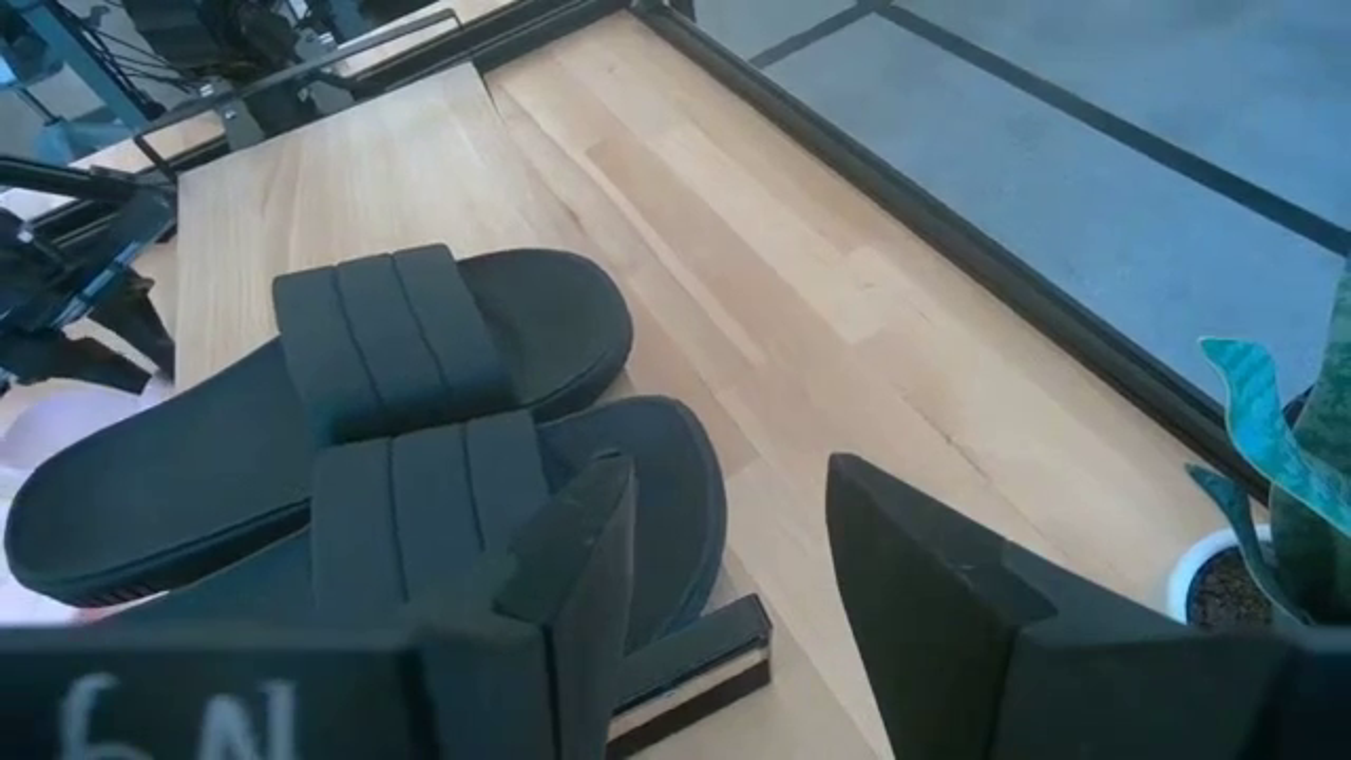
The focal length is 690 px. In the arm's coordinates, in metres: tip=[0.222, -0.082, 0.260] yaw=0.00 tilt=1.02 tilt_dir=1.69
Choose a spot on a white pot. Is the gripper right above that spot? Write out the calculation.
White pot: at (1208, 549)
Spot straight below the gripper: below the image
Error right in the image ~ 0.157 m
Error up in the image ~ 0.050 m
Image right, in the arm's axes = (cos(yaw), sin(yaw)) = (cos(0.00), sin(0.00)) = (1.000, 0.000)
Image up, in the arm's axes = (-sin(yaw), cos(yaw)) = (0.000, 1.000)
Move = error right * image right + error up * image up = 0.157 * (1.000, 0.000) + 0.050 * (0.000, 1.000) = (0.157, 0.050) m
Goal = tip + move = (0.222, -0.082) + (0.157, 0.050) = (0.379, -0.032) m
Distance to move = sqrt(0.157**2 + 0.050**2) = 0.165 m
Lined up (within 0.02 m)? 0.165 >= 0.02, so no
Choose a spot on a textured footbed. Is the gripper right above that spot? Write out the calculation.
Textured footbed: at (176, 492)
Spot straight below the gripper: below the image
Error right in the image ~ -0.221 m
Error up in the image ~ 0.070 m
Image right, in the arm's axes = (cos(yaw), sin(yaw)) = (cos(0.00), sin(0.00)) = (1.000, 0.000)
Image up, in the arm's axes = (-sin(yaw), cos(yaw)) = (0.000, 1.000)
Move = error right * image right + error up * image up = -0.221 * (1.000, 0.000) + 0.070 * (0.000, 1.000) = (-0.221, 0.070) m
Goal = tip + move = (0.222, -0.082) + (-0.221, 0.070) = (0.001, -0.012) m
Distance to move = sqrt((-0.221)**2 + 0.070**2) = 0.232 m
Lined up (within 0.02 m)? 0.232 >= 0.02, so no
